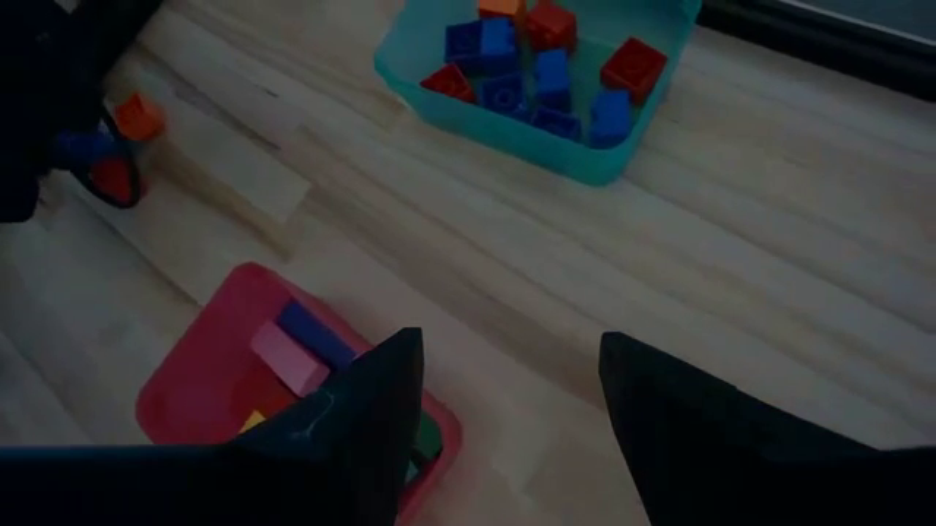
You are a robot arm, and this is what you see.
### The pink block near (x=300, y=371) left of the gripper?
Yes.

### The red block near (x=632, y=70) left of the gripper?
No.

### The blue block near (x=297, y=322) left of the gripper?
Yes.

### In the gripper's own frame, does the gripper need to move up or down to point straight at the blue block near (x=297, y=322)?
You'd move down.

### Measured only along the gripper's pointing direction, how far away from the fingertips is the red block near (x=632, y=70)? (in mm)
Still 252 millimeters.

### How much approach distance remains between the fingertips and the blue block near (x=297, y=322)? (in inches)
8.2 inches.

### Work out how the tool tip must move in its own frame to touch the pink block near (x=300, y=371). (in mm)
The gripper should go 125 millimeters left, 121 millimeters down and 173 millimeters forward.

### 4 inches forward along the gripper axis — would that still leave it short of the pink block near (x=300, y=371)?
Yes.

